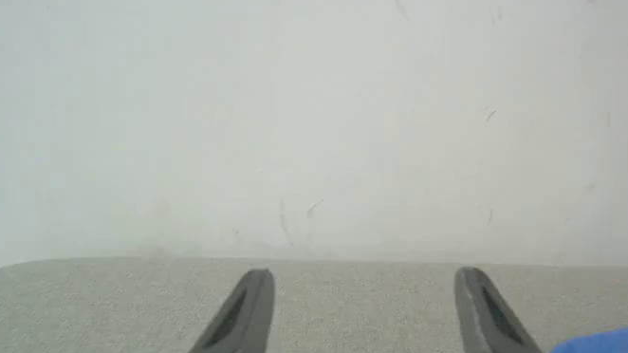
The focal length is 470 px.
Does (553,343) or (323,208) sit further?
(323,208)

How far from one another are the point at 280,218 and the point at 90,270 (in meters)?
0.216

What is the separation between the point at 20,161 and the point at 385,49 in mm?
426

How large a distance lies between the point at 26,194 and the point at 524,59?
587mm

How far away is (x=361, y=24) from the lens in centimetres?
49.7

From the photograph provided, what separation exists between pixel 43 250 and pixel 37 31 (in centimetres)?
26.1

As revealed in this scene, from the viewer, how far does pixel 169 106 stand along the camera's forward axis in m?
0.541

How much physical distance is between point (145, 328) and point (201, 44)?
11.59 inches

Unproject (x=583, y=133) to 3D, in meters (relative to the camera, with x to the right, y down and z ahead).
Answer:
(0.323, -0.053, 0.528)

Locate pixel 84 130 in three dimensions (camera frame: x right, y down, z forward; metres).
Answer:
(-0.247, -0.049, 0.555)

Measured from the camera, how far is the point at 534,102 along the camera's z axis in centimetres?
51.8

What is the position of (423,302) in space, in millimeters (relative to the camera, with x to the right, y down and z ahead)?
(91, 104, 375)

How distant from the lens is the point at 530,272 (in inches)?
16.95

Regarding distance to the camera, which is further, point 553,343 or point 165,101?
point 165,101

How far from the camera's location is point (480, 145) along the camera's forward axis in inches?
21.25

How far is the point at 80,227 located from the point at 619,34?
2.176 feet

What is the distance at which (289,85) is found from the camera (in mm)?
525

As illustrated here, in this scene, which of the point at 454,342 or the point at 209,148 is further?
the point at 209,148

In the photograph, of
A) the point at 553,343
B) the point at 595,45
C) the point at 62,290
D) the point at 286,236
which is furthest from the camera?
the point at 286,236

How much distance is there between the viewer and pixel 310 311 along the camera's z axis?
0.364 metres

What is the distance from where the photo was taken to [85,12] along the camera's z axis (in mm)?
507

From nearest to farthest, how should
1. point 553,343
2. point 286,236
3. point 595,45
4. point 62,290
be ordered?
1. point 553,343
2. point 62,290
3. point 595,45
4. point 286,236

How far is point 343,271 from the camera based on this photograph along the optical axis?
428 mm
